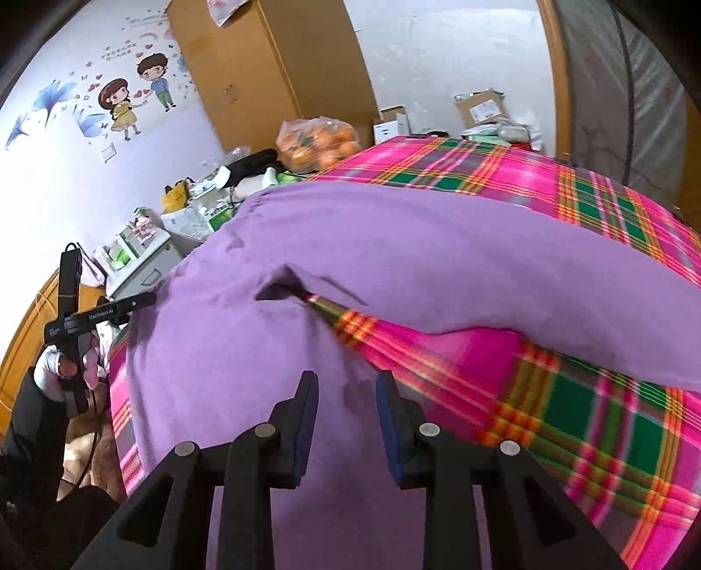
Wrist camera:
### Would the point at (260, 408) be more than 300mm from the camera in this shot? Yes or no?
No

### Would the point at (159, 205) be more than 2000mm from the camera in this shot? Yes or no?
No

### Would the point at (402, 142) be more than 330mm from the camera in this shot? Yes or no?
Yes

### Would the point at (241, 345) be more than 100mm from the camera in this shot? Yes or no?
Yes

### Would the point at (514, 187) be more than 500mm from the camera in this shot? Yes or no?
No

